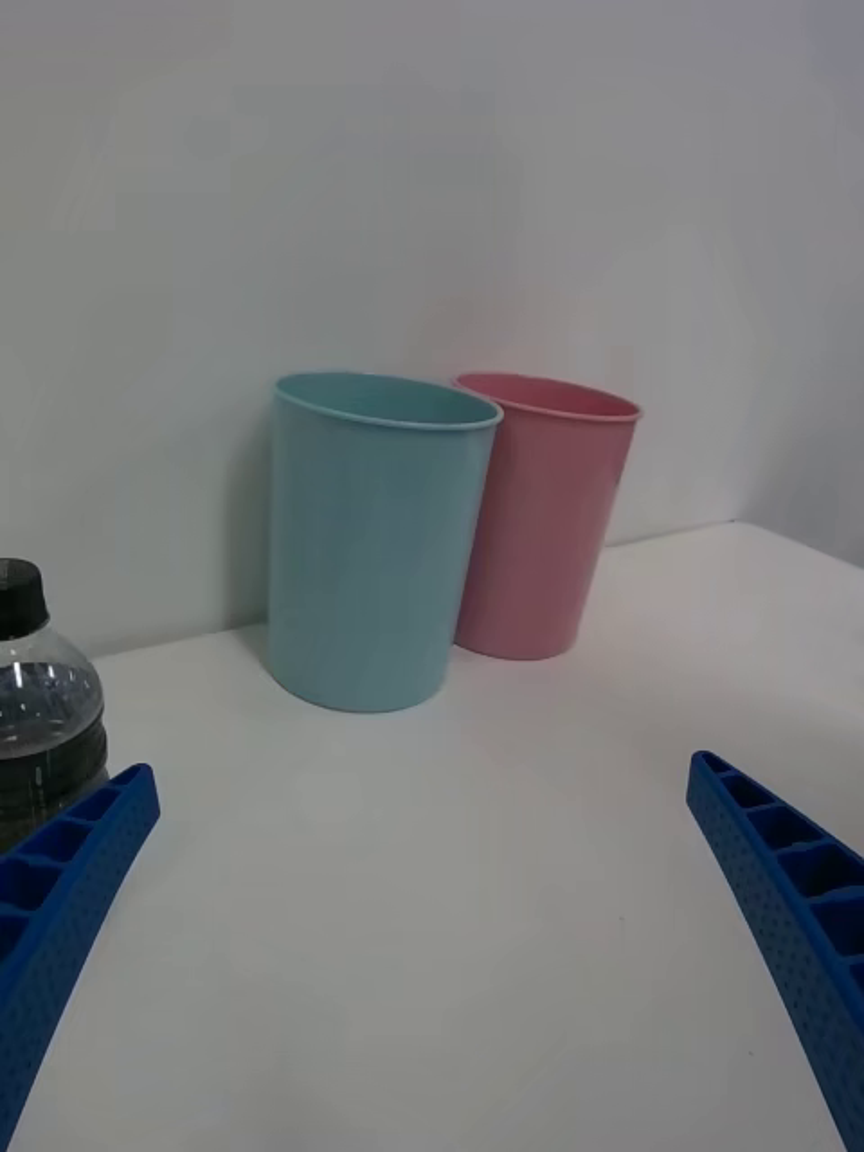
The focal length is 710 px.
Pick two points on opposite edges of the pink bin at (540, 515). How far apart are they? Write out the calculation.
Actual span ≈ 26.1 cm
Edges: (547, 378), (547, 657)
Apparent span = 657 − 378 = 279 px
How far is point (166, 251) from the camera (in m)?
0.46
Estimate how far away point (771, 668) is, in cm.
66.2
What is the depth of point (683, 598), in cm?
80.4
